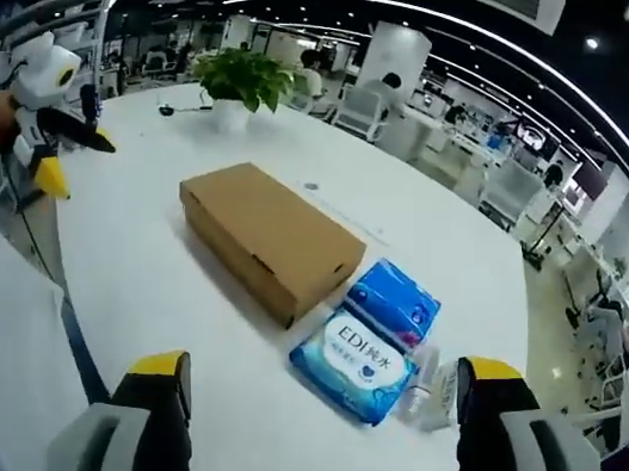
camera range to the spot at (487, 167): 2176 mm.
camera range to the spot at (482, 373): 73 mm.
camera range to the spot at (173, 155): 628 mm.
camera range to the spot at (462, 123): 4078 mm.
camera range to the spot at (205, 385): 247 mm.
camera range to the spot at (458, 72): 3834 mm.
